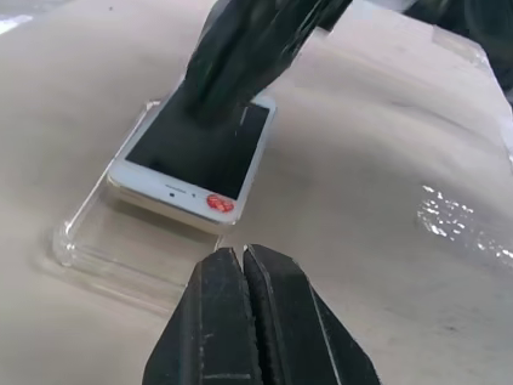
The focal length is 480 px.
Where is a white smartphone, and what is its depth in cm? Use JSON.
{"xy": [193, 179], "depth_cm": 20.2}
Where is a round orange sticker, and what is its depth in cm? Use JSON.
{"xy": [217, 203], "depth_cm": 19.5}
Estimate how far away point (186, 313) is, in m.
0.072
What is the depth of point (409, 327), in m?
0.192
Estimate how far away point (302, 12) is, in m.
0.165
